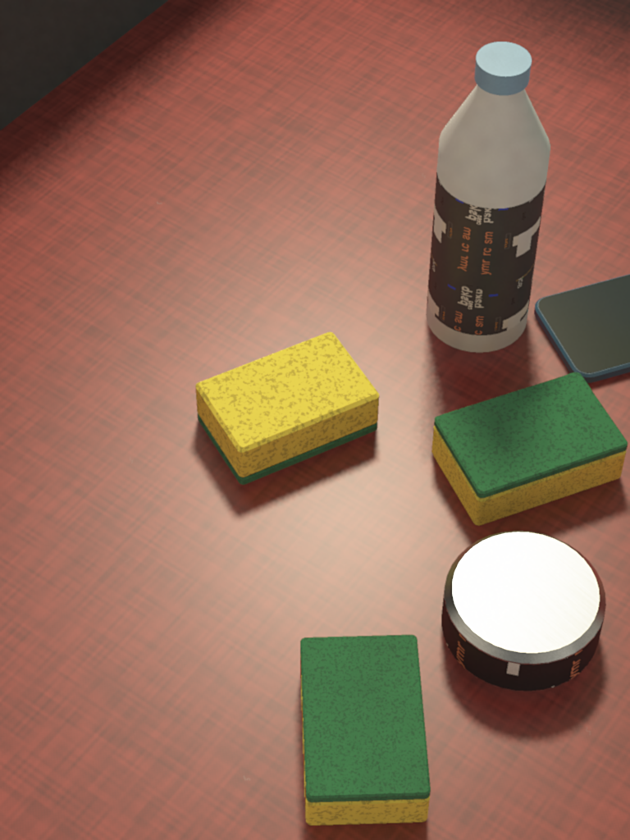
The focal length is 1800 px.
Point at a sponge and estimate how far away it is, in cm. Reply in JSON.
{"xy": [528, 448], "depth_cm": 101.6}
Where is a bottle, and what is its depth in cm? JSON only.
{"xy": [488, 207], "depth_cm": 101.6}
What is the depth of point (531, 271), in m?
1.078
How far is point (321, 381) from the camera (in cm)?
104.7
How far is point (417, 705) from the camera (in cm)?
90.7
